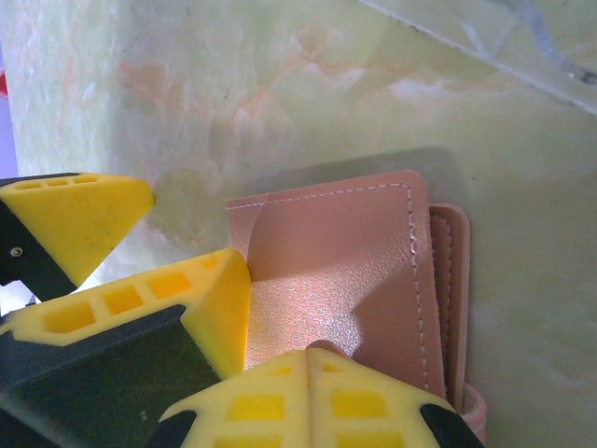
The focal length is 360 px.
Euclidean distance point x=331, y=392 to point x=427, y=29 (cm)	8.0
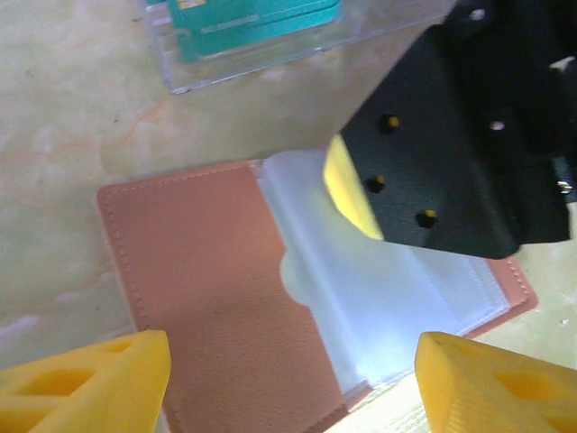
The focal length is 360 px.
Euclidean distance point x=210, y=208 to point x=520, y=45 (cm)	11.0
